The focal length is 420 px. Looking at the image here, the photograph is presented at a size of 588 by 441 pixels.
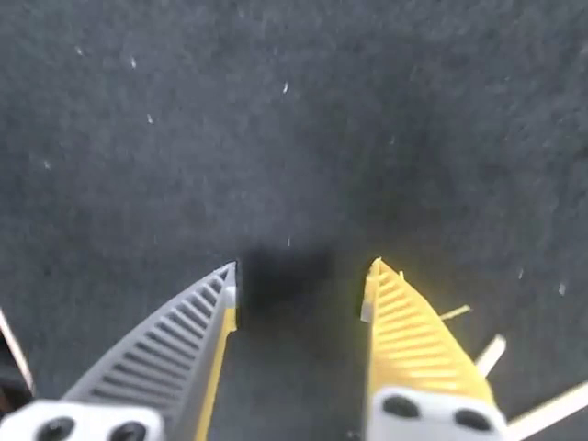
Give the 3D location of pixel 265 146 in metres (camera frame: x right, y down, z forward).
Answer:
(-0.005, -0.020, 0.121)

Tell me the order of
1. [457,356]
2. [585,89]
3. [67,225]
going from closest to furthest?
[457,356], [585,89], [67,225]

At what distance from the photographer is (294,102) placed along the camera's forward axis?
4.52 inches

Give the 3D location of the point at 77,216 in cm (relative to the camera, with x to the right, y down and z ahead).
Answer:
(-6.5, 0.0, 13.2)

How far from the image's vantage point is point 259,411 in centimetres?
18.0

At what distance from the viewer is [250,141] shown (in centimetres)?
12.0

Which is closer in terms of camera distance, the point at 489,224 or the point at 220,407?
the point at 489,224

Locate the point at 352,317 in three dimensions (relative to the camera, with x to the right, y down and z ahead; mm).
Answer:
(25, 38, 154)

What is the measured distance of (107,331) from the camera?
0.509 feet

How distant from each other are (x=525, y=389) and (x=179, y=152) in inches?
6.58

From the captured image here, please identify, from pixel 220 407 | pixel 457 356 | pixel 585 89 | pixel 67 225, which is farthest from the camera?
pixel 220 407

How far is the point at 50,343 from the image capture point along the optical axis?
158 mm

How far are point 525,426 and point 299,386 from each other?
10.5cm

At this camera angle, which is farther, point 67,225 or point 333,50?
point 67,225

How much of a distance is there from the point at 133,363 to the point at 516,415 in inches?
6.83

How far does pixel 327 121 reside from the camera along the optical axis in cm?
11.7

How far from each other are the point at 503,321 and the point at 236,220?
10.5 centimetres

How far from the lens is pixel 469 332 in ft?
0.517

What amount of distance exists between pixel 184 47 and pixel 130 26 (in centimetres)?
1.4

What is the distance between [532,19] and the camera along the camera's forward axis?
0.346 ft

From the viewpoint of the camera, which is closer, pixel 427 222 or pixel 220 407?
pixel 427 222

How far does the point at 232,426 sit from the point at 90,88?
0.149 meters

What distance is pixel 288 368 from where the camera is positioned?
167 millimetres
